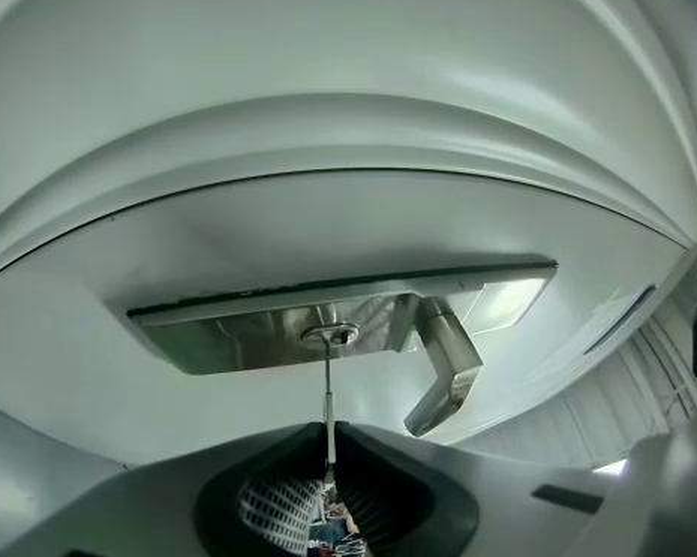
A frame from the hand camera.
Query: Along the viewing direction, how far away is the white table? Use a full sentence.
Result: I'd need a view that shows the white table, and this one doesn't.
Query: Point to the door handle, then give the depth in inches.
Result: (448, 373), 5 inches
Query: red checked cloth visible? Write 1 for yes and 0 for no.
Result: 0
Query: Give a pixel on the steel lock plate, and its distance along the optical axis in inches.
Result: (234, 331), 5 inches
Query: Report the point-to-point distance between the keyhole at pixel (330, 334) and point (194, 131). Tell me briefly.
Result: About 5 inches apart.
